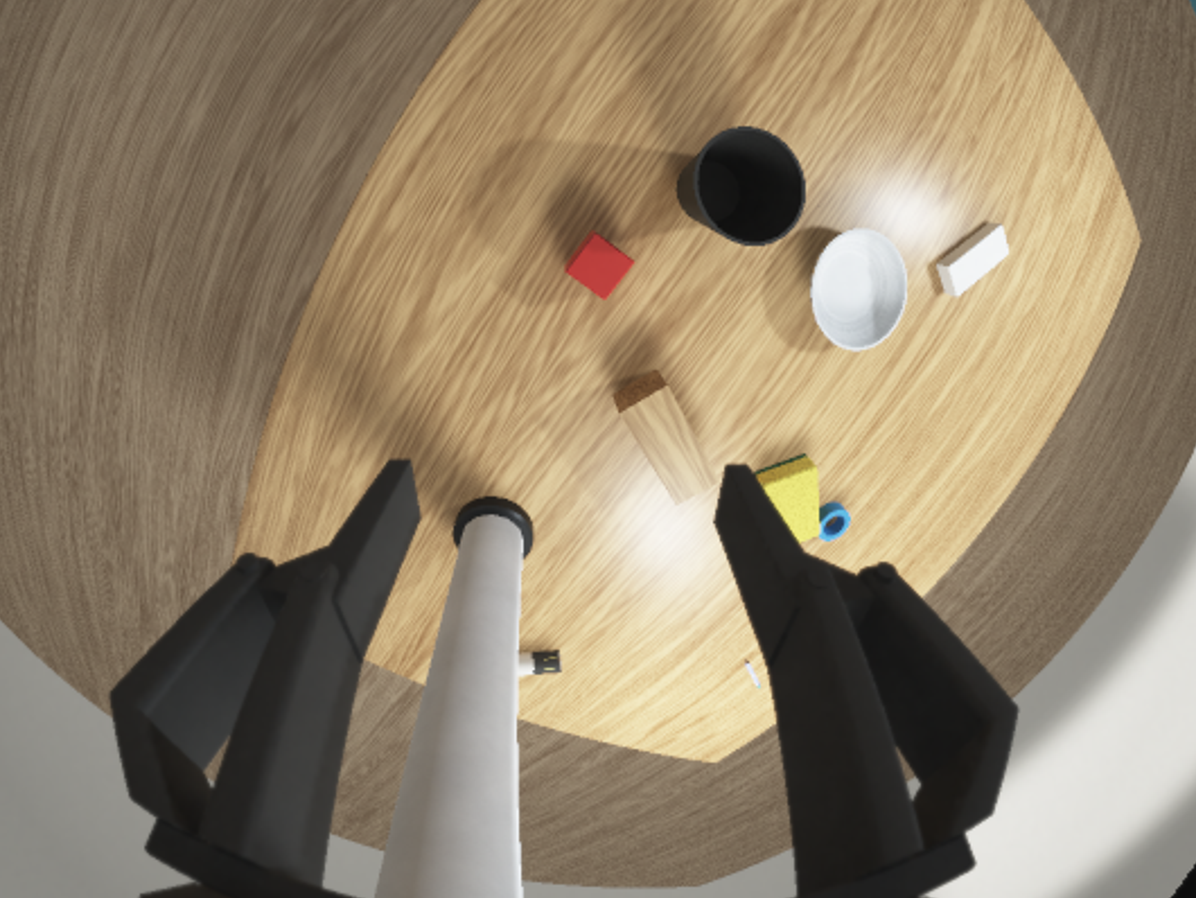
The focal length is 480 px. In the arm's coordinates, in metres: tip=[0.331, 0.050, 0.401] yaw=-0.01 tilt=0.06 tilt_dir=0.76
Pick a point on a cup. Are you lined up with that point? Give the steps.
Cup: at (743, 186)
Where the gripper would land: (555, 288)
Gap right in the picture ≈ 0.169 m
Gap up in the picture ≈ 0.105 m
Picture right, in the arm's axes = (cos(yaw), sin(yaw)) = (cos(-0.01), sin(-0.01)) = (1.000, -0.010)
Picture up, in the arm's axes = (-sin(yaw), cos(yaw)) = (0.010, 1.000)
Move = gap right × picture right + gap up × picture up = 0.169 × (1.000, -0.010) + 0.105 × (0.010, 1.000) = (0.170, 0.103) m
New position = tip + move = (0.331, 0.050) + (0.170, 0.103) = (0.501, 0.153) m
Distance to move = √(0.170² + 0.103²) = 0.199 m
Lined up (within 0.02 m)? 0.199 ≥ 0.02, so no
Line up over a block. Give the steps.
Block: at (599, 265)
Where the gripper would land: (555, 288)
Gap right in the picture ≈ 0.036 m
Gap up in the picture ≈ 0.026 m
Picture right, in the arm's axes = (cos(yaw), sin(yaw)) = (cos(-0.01), sin(-0.01)) = (1.000, -0.010)
Picture up, in the arm's axes = (-sin(yaw), cos(yaw)) = (0.010, 1.000)
Move = gap right × picture right + gap up × picture up = 0.036 × (1.000, -0.010) + 0.026 × (0.010, 1.000) = (0.036, 0.026) m
New position = tip + move = (0.331, 0.050) + (0.036, 0.026) = (0.367, 0.076) m
Distance to move = √(0.036² + 0.026²) = 0.044 m
Already lined up (within 0.02 m)? 0.044 ≥ 0.02, so no
